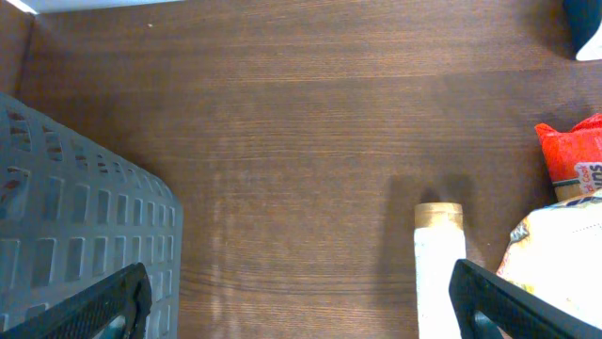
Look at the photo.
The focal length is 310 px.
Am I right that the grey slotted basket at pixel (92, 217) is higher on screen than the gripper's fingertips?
Yes.
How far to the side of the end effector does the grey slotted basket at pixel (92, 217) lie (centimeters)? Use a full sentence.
To line the gripper up with the grey slotted basket at pixel (92, 217), it needs to move 15 cm to the left.
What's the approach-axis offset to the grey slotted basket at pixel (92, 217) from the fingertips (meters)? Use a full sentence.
Counting only the direction the gripper points, the grey slotted basket at pixel (92, 217) is ahead of the jaw tips by 0.11 m.
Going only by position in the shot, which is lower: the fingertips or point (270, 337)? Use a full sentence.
Point (270, 337) is lower in the shot.
